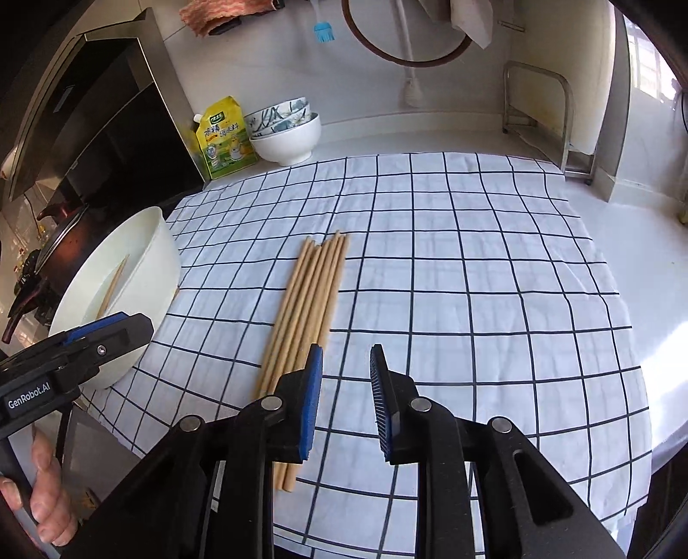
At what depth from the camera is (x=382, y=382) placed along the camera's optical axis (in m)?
0.091

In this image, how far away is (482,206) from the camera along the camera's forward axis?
26.2cm

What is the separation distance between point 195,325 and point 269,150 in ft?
1.047

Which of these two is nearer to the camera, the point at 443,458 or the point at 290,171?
the point at 443,458

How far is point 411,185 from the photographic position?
0.312 meters

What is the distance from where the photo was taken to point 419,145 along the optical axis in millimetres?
399

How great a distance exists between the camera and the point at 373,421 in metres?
0.157

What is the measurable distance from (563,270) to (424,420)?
22.4cm

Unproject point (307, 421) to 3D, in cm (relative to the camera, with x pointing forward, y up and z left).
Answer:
(7.4, -3.9, 1.2)

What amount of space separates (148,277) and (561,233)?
1.461ft

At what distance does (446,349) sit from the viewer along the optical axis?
0.177m

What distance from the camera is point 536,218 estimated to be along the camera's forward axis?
234 mm

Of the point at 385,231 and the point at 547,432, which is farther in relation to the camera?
the point at 385,231

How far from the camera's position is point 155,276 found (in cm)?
23.2

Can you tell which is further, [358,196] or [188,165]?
[188,165]

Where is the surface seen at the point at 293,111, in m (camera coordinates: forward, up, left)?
(0.352, 0.298, 0.085)

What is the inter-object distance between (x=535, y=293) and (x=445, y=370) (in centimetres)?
10.7

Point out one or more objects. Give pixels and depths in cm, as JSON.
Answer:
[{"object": "checked cloth", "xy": [474, 257], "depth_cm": 22.2}, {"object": "chopsticks", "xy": [307, 300], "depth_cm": 22.1}]
